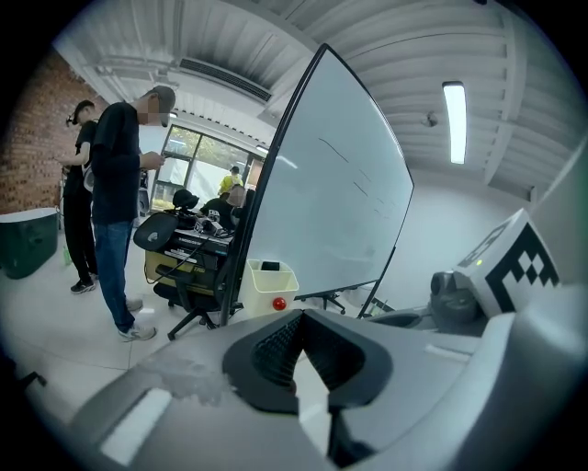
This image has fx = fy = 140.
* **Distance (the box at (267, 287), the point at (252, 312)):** 3.0 inches
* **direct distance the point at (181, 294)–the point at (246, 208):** 31.9 inches
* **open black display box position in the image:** Not found
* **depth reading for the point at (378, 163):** 20.8 inches
